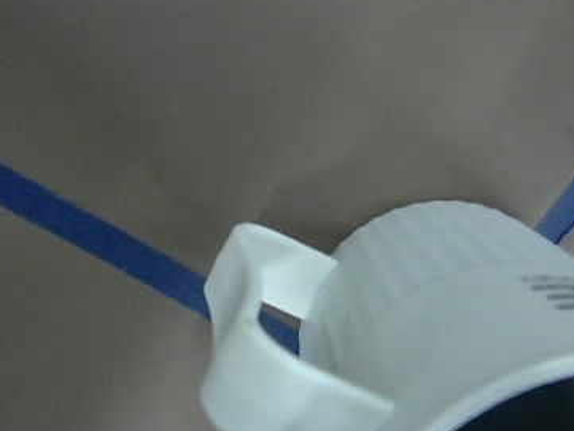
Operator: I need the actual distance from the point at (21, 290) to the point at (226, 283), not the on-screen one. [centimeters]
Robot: ~6.9 cm
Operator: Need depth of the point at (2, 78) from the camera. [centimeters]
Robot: ~18.3 cm
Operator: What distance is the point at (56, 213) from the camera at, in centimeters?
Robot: ~19.4 cm
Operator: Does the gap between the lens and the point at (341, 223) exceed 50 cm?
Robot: nope
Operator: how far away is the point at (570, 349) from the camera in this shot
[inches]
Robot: ~4.5 in
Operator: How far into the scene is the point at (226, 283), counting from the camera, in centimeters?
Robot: ~16.3 cm
